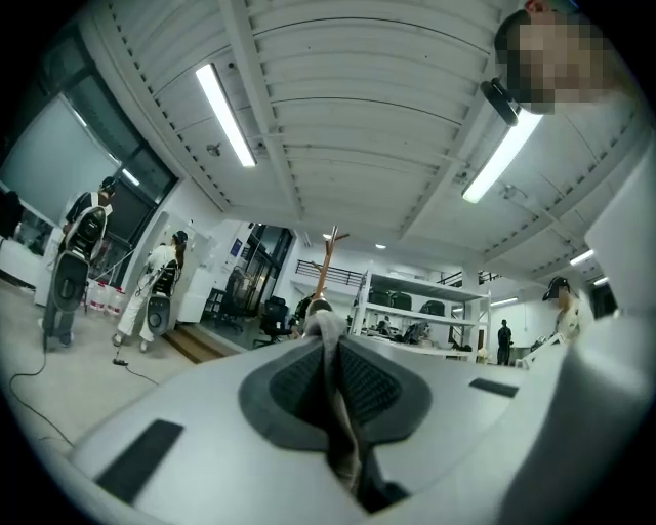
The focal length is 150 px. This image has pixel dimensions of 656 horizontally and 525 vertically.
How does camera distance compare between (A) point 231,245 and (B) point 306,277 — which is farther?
(B) point 306,277

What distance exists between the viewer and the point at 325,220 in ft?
9.028

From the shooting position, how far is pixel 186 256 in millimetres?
1969

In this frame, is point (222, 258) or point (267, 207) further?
point (222, 258)

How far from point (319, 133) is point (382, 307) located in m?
2.052

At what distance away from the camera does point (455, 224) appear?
202.2cm

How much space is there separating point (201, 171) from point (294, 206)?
1.914 metres

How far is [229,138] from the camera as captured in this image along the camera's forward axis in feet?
3.840

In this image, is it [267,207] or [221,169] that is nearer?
[221,169]

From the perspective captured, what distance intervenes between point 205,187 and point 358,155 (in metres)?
2.779

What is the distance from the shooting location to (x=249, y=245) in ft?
15.524

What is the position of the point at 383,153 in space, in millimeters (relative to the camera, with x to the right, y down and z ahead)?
(590, -1178, 1410)

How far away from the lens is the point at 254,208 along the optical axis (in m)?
2.980

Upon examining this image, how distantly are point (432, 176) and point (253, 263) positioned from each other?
17.040 ft

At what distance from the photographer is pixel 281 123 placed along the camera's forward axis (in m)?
1.292

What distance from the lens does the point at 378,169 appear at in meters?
1.620

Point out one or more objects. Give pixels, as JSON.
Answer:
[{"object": "coat rack", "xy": [324, 270]}]

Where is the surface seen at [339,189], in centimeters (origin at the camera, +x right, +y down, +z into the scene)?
(15.2, -104.4, 207.0)
